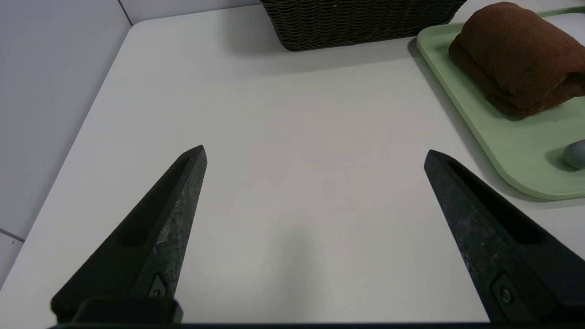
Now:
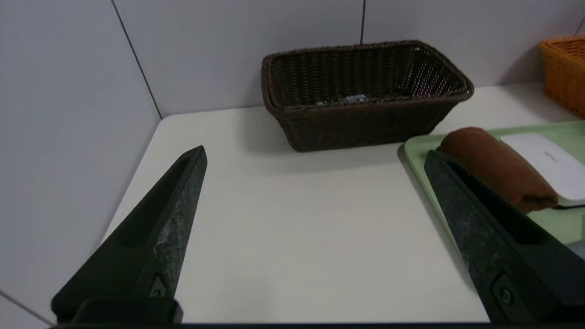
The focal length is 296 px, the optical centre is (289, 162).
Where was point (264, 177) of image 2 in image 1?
[252, 80]
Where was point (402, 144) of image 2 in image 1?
[414, 37]
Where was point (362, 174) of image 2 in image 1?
[367, 72]
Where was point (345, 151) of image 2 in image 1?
[347, 48]
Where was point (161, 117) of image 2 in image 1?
[131, 23]
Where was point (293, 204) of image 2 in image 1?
[286, 106]
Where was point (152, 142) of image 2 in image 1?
[123, 51]
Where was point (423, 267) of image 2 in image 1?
hidden
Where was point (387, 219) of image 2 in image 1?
[397, 116]
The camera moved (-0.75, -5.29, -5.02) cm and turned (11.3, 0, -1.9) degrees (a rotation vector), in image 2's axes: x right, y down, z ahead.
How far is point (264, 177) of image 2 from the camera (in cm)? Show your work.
Same point in image 1: (252, 80)
Lens distortion: small
Corrected for the turn = (252, 80) rotated by (-11.3, 0, 1.9) degrees = (255, 139)
Parallax in y = 139 - 177 = -38 px
Pixels from centre = 139 - 162 = -23 px
Depth = (focal length · move down - pixels from centre · move ahead) / parallax = (296 · (-5.29) - (-23) · (-5.02)) / (-38) = (-1565.84 - 115.46) / (-38) = -1681.3 / (-38) = 44.2 cm
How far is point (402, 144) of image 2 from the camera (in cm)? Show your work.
Same point in image 1: (414, 37)
Lens distortion: small
Corrected for the turn = (414, 37) rotated by (-11.3, 0, 1.9) degrees = (410, 105)
Parallax in y = 105 - 144 = -39 px
Pixels from centre = 105 - 162 = -57 px
Depth = (focal length · move down - pixels from centre · move ahead) / parallax = (296 · (-5.29) - (-57) · (-5.02)) / (-39) = (-1565.84 - 286.14) / (-39) = -1851.98 / (-39) = 47.5 cm
